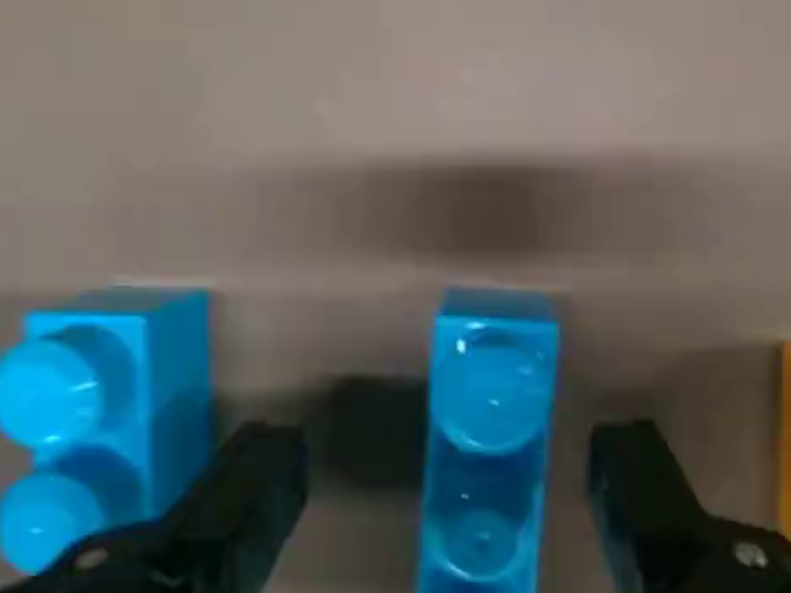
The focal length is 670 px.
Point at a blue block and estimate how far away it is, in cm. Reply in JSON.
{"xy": [102, 391], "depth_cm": 15.4}
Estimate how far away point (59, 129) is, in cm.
19.9
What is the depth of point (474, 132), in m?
0.199
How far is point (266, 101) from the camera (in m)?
0.198
